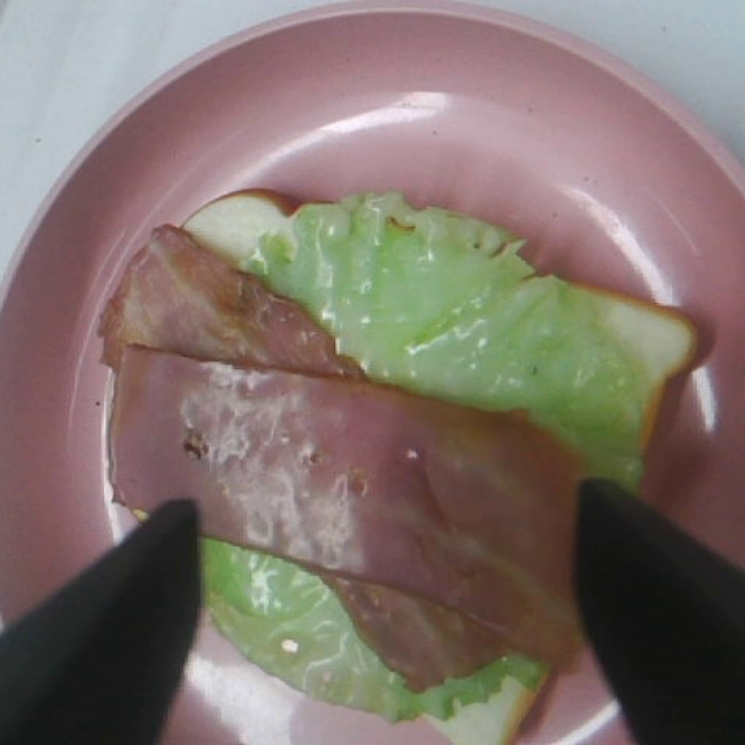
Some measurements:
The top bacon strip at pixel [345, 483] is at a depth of 174 mm.
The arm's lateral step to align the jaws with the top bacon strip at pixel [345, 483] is 6 mm to the left.
